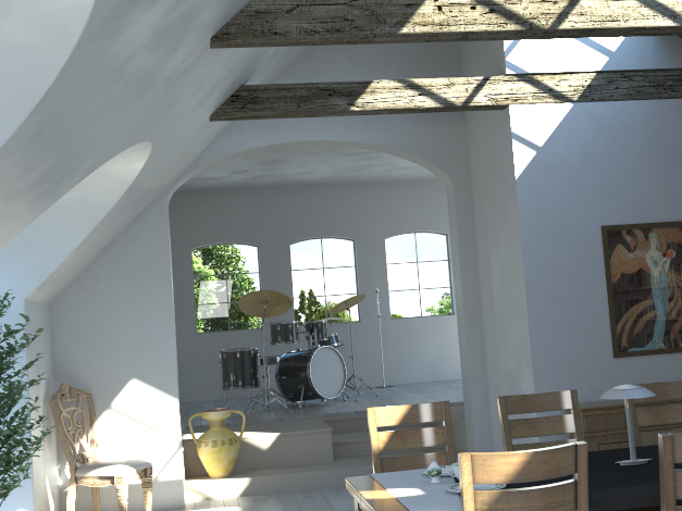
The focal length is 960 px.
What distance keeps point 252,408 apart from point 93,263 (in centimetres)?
392

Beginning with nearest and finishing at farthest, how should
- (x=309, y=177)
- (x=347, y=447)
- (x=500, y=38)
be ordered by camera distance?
(x=500, y=38) < (x=347, y=447) < (x=309, y=177)

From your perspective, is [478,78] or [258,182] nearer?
[478,78]

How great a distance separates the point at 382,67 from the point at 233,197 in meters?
5.33

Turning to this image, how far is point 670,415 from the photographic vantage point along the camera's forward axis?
553cm

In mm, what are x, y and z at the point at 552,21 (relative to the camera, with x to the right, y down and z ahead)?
(1239, -1376, 5617)

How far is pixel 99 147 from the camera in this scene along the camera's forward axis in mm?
5252

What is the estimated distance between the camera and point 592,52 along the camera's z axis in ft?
25.4

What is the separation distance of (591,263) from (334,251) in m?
6.67

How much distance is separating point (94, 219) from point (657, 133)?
448cm

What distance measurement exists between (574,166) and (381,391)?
5.77 m

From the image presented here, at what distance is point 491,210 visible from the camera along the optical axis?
8.27 meters

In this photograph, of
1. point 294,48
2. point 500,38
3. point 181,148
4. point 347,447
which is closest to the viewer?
point 500,38

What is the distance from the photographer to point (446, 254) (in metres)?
14.2

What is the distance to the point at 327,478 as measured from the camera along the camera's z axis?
872 centimetres

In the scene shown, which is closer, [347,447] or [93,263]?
[93,263]

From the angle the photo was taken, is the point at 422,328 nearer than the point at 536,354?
No

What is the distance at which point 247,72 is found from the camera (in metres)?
7.12

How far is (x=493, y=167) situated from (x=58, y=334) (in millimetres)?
3948

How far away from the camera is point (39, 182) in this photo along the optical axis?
15.8 ft

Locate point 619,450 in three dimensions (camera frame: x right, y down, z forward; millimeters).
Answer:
(1393, 976, 4817)

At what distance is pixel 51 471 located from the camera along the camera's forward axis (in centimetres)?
779

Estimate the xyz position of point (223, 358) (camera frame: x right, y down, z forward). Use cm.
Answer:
(-137, 120, 1132)
